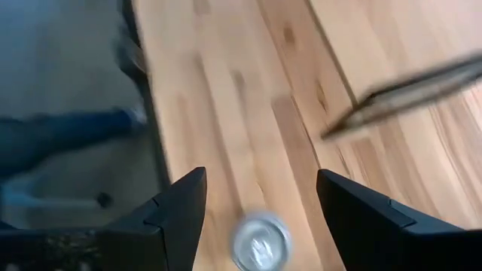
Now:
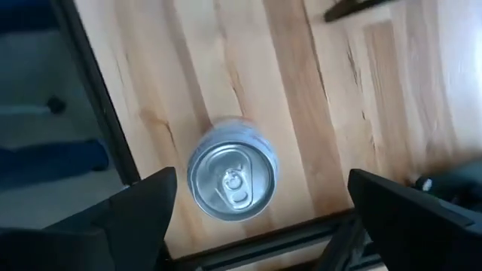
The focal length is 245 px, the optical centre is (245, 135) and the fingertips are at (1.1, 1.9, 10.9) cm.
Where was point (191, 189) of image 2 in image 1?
[234, 256]
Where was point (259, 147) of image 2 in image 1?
[276, 224]
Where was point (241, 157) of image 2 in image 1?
[265, 231]
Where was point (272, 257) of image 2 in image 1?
out of view
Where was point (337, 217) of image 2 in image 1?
out of view
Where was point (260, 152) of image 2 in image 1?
[277, 227]
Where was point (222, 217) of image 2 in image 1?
out of view
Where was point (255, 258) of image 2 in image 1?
out of view
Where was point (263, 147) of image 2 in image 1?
[278, 223]
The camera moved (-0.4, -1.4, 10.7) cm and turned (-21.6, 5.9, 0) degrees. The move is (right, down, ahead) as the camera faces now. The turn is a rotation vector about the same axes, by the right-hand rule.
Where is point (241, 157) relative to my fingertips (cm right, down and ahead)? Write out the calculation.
In image 1: (265, 231)
Lens distortion: small
Without the rotation = (265, 231) rotated by (21.6, -5.9, 0) degrees = (239, 134)
Disparity in y = 134 − 157 = -23 px
Pixels from centre = 134 − 135 = -1 px
Depth = (focal length × move down − pixels from centre × move ahead) ÷ disparity = (245 × (-1.4) − (-1) × 10.7) ÷ (-23) = (-343 − (-10.7)) ÷ (-23) = -332.3 ÷ (-23) = 14.4 cm
Right of the camera = (x − centre x) × depth ÷ focal length = (241 − 245) × 14.4 ÷ 245 = -0.2 cm
Down from the camera = (y − centre y) × depth ÷ focal length = (157 − 135) × 14.4 ÷ 245 = 1.3 cm
From the fingertips = (right, down, depth) − fingertips = (-0.2, 1.3, 14.4) − (1.1, 1.9, 10.9) = (-1.3, -0.6, 3.5) cm
If I closed now, would that point be between the fingertips? no
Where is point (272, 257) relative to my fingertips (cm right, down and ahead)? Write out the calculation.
In image 1: out of view, so can't triangulate
Estimated depth ≈ 29.0 cm
Right of the camera ≈ 3.2 cm
Down from the camera ≈ 14.6 cm
From the fingertips = (right, down, depth) − fingertips = (3.2, 14.6, 29.0) − (1.1, 1.9, 10.9) = (2.1, 12.7, 18.1) cm
If I closed now, would that point be between the fingertips? no
